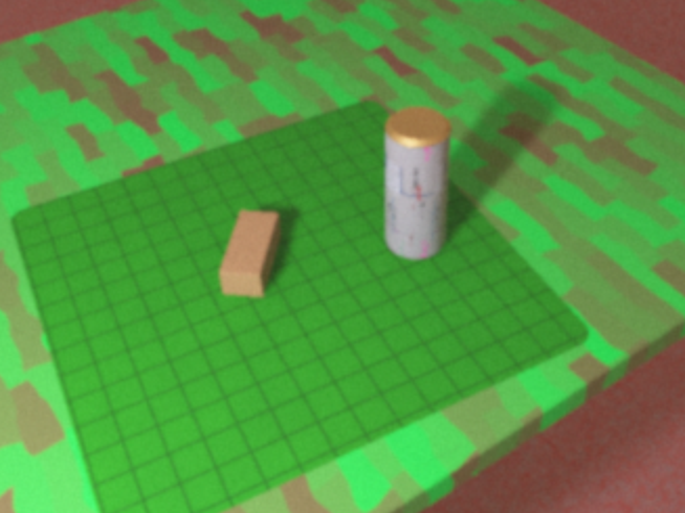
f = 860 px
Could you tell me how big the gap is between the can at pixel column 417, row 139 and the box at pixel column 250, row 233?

0.097 m

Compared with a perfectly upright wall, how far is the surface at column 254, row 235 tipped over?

90 deg

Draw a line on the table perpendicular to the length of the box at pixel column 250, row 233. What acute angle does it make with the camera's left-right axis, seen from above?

11 deg

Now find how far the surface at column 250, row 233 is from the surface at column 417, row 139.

0.179 m

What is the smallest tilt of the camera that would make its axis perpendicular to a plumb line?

45 deg

